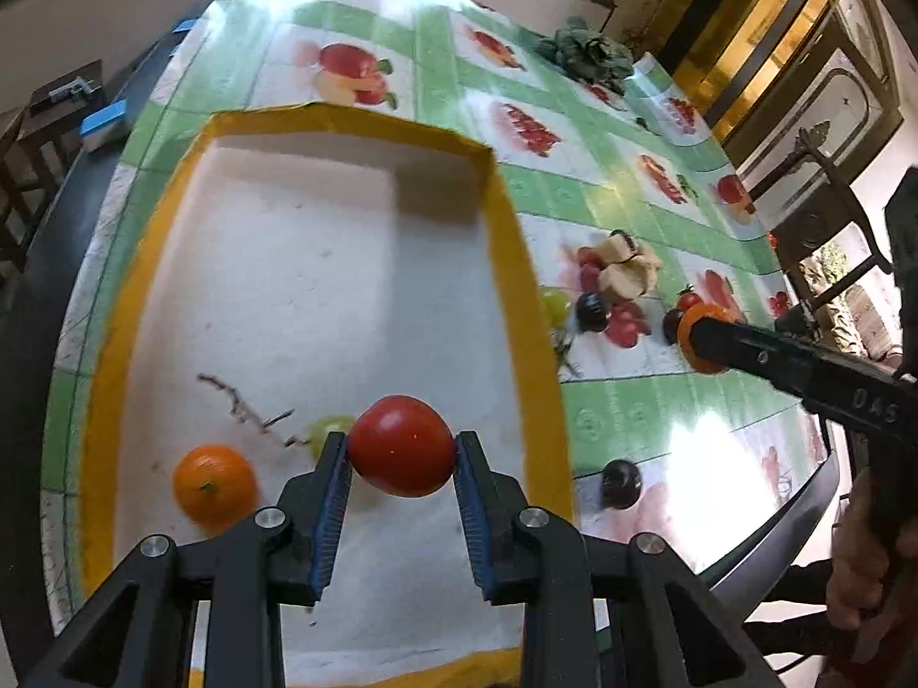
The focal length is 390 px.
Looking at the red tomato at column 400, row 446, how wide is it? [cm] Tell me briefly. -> 3.1 cm wide.
